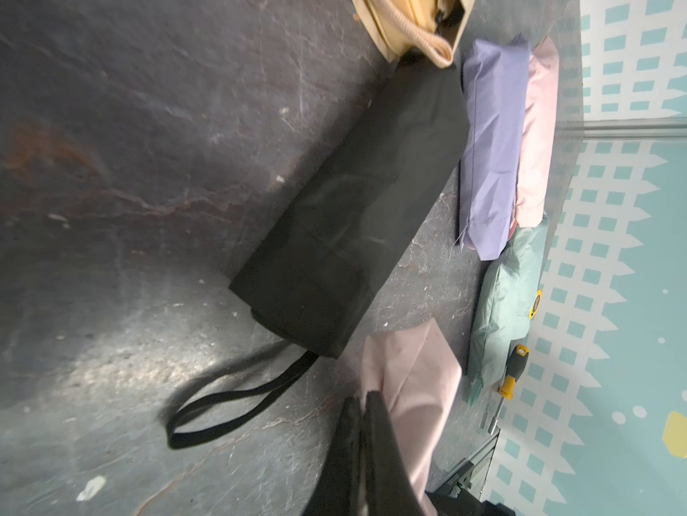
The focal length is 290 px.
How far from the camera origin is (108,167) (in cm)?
9.5

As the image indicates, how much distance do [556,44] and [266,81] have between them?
17.72 inches

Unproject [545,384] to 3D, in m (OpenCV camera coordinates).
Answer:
(0.478, 0.279, 0.659)

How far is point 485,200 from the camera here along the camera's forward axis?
0.796 ft

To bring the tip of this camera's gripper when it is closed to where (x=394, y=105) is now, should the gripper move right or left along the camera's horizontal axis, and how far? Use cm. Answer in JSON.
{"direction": "right", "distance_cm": 1.8}

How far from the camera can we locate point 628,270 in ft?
1.96

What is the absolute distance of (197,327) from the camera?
0.13 meters

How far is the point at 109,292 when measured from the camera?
0.338 ft

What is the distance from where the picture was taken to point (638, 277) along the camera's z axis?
22.98 inches

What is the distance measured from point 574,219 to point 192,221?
0.85 metres

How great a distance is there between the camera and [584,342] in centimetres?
62.4

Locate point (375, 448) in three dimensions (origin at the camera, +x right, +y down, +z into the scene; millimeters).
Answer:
(8, 42, 68)

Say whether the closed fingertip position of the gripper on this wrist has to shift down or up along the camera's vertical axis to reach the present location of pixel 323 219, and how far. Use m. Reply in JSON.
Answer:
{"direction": "up", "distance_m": 0.064}

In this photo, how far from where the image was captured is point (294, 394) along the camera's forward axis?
17.6 centimetres

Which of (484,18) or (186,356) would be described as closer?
(186,356)

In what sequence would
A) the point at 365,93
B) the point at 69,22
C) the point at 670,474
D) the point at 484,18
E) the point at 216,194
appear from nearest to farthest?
the point at 69,22, the point at 216,194, the point at 365,93, the point at 484,18, the point at 670,474

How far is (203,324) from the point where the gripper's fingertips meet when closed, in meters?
0.08

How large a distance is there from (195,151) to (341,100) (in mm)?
78

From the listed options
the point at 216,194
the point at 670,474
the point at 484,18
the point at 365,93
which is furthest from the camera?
the point at 670,474

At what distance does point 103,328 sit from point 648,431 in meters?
0.86

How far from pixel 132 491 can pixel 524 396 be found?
799mm

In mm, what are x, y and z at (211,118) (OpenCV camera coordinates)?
(-50, -50, 111)

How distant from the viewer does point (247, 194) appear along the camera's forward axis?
0.421 ft

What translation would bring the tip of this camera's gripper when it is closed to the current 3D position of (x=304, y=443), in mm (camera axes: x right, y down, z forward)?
(-30, 65, 96)

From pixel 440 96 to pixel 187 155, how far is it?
0.398 feet

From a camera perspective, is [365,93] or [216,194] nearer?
[216,194]

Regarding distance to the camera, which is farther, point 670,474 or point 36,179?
point 670,474
